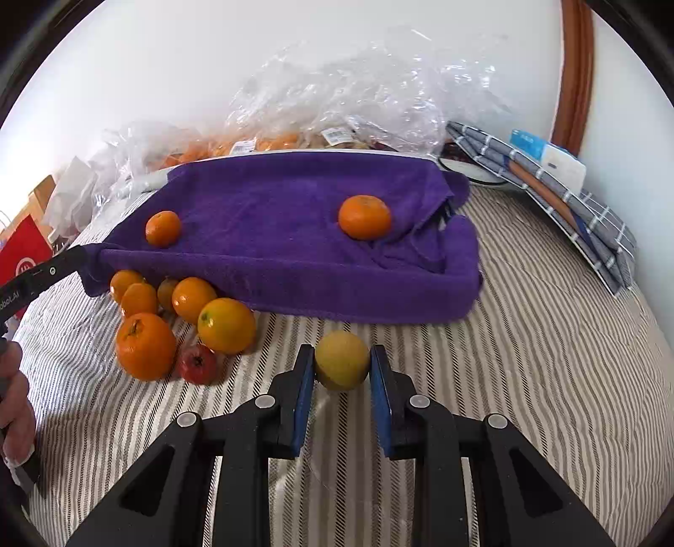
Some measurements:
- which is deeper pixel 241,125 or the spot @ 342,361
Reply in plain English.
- Pixel 241,125 sits farther back.
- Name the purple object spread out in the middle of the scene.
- It is a purple towel.
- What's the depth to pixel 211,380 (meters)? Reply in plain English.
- Approximately 0.126 m.
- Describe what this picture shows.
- A black two-jawed gripper holds a round yellowish fruit above a striped cloth, with oranges and other fruit near a purple towel and clear plastic bags behind.
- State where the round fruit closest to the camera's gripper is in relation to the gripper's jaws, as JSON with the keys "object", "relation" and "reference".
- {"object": "round fruit", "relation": "between", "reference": "gripper jaws"}
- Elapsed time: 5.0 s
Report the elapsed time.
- The elapsed time is 5.0 s.
